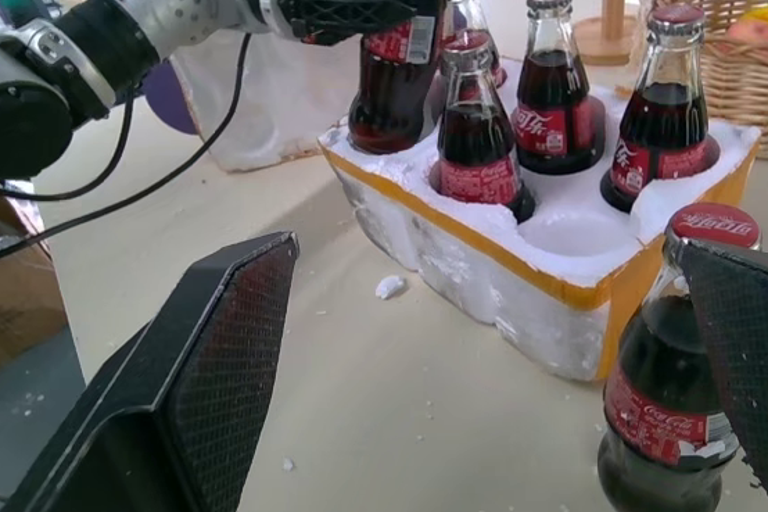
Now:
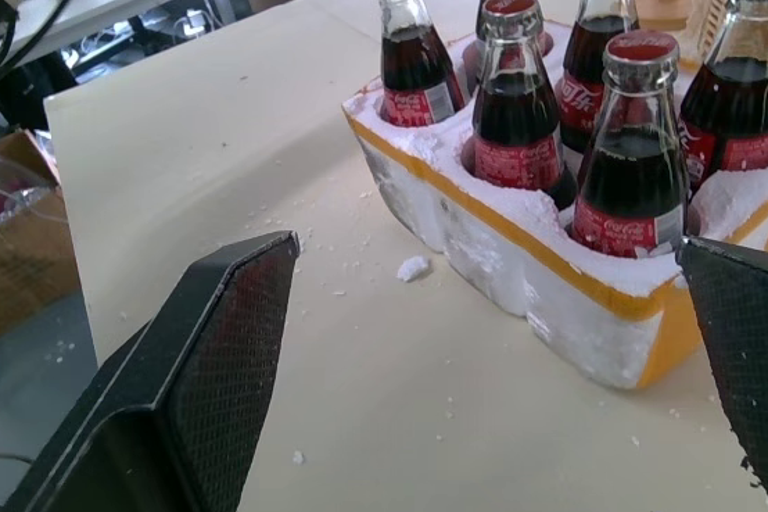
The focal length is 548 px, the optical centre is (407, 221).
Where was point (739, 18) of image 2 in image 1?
[660, 50]
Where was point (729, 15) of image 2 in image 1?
[652, 48]
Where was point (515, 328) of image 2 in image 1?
[486, 335]
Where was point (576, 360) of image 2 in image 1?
[541, 358]
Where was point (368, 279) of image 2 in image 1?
[347, 298]
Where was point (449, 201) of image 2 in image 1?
[420, 219]
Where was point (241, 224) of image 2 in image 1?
hidden
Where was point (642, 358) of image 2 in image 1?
[598, 349]
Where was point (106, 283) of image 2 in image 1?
[92, 316]
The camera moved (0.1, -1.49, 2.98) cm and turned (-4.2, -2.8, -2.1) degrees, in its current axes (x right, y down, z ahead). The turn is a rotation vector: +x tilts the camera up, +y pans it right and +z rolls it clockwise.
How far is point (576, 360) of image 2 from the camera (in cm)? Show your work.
Match in image 1: (541, 358)
Lens distortion: small
Corrected for the turn = (541, 358) rotated by (4.2, 2.8, 2.1) degrees = (563, 323)
Disparity in y = 323 - 360 = -37 px
Pixels from centre = 323 - 221 = 102 px
Depth = (focal length × move down - pixels from centre × move ahead) / disparity = (548 × (-1.49) - 102 × 2.98) / (-37) = (-816.52 - 303.96) / (-37) = -1120.48 / (-37) = 30.3 cm
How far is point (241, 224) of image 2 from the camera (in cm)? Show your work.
Match in image 1: hidden, so can't triangulate
Estimated depth ≈ 46.7 cm
